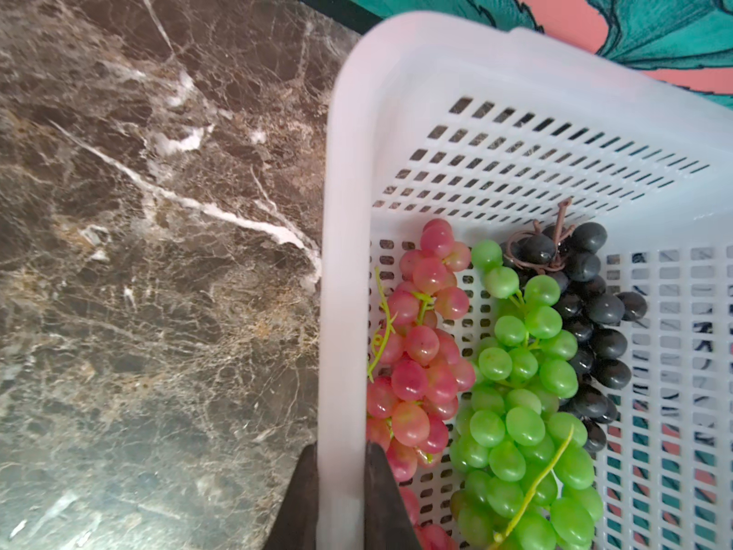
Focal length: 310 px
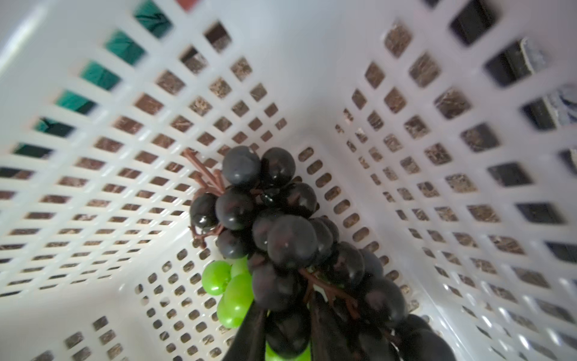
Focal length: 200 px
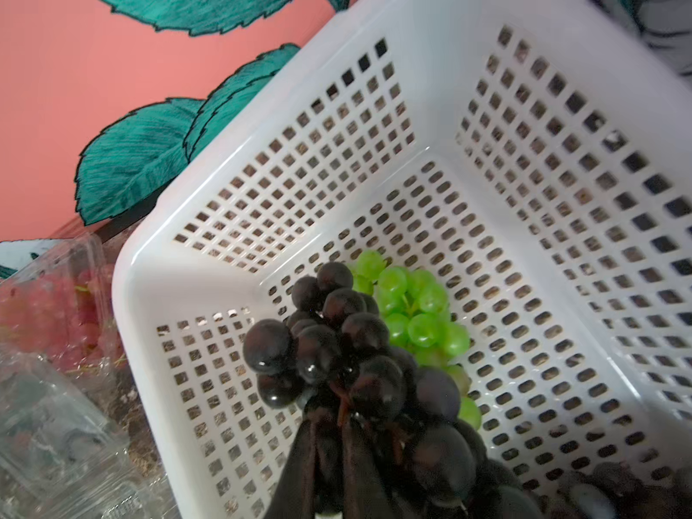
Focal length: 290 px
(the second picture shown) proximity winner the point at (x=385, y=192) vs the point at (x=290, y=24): the point at (x=290, y=24)
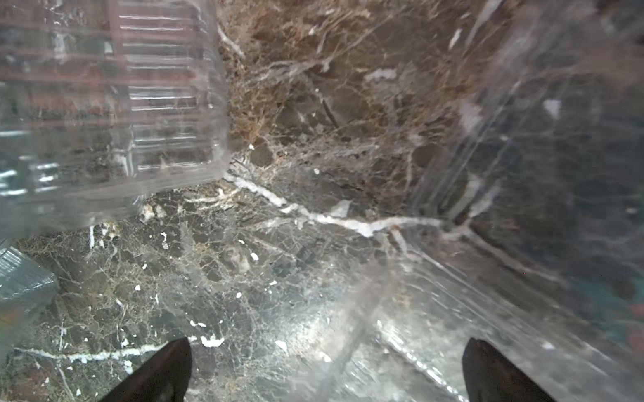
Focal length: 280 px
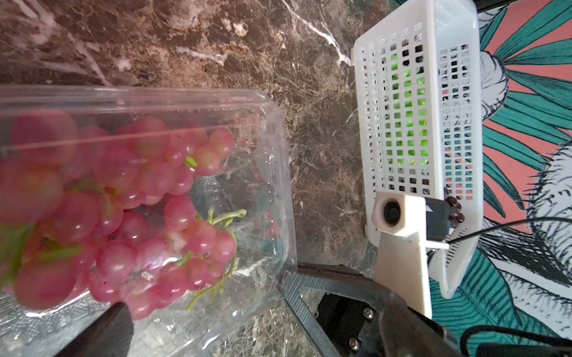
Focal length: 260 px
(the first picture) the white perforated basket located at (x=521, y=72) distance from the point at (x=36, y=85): 0.210 metres
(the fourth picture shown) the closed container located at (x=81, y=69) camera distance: 0.230 metres
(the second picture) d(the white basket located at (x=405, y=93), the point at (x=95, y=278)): 0.192 metres
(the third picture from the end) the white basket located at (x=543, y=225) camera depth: 0.182 metres
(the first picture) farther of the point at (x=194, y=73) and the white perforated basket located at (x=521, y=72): the point at (x=194, y=73)
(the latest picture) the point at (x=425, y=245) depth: 0.189 metres
